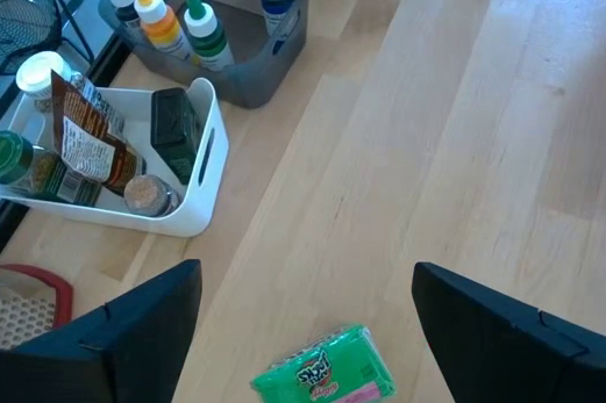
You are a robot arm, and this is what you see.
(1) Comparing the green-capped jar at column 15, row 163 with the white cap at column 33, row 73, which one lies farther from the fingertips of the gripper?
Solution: The white cap.
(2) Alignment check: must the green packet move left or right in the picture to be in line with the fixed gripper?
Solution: Left.
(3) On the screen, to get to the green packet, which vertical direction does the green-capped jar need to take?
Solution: Down.
